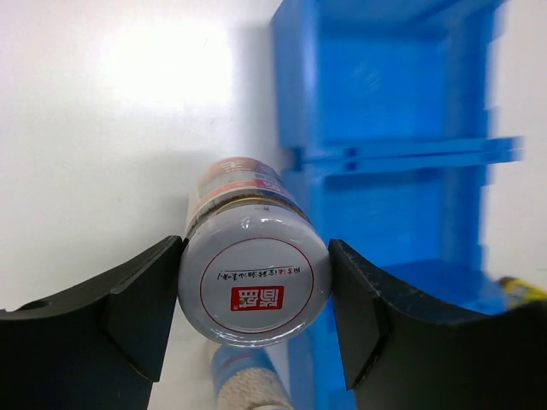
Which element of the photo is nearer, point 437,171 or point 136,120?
point 136,120

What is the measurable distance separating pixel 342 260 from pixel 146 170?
0.831 ft

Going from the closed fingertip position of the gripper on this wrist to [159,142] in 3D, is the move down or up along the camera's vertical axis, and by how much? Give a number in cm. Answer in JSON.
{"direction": "up", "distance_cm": 8.0}

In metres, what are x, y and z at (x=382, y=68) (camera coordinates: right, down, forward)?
(0.128, -0.154, 0.368)

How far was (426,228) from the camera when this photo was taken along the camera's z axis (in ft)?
1.37

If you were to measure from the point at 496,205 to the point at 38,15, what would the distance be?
55.0 cm

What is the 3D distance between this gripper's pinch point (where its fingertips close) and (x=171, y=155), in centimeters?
20.8

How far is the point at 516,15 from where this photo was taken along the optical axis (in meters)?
0.41

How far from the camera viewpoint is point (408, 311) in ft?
0.23

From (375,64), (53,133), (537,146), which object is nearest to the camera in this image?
(53,133)

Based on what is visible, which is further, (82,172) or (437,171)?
(437,171)

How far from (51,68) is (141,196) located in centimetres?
13.3

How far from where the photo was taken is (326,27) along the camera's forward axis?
34.3 cm

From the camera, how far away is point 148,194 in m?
0.33

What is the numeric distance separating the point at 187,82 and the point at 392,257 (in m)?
0.31

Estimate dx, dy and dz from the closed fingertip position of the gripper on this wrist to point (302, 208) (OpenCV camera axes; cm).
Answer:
(3.5, -1.6, 12.7)

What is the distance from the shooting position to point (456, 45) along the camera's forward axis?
375 millimetres

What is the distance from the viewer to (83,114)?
30.0 centimetres

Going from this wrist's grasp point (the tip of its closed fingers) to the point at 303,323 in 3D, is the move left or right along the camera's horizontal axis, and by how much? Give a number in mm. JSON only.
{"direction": "right", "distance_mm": 20}

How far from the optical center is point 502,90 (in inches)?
16.50

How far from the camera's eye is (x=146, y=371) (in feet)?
0.34

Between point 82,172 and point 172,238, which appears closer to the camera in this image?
point 172,238

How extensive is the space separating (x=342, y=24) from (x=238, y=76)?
123 mm

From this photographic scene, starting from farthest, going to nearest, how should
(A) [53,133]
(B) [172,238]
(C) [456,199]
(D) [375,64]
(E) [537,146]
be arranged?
(E) [537,146], (C) [456,199], (D) [375,64], (A) [53,133], (B) [172,238]

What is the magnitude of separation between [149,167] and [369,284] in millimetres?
276

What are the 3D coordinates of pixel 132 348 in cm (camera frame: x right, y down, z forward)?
(-3.8, 4.0, 9.5)

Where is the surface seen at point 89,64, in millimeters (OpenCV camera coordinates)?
(-158, -128, 295)
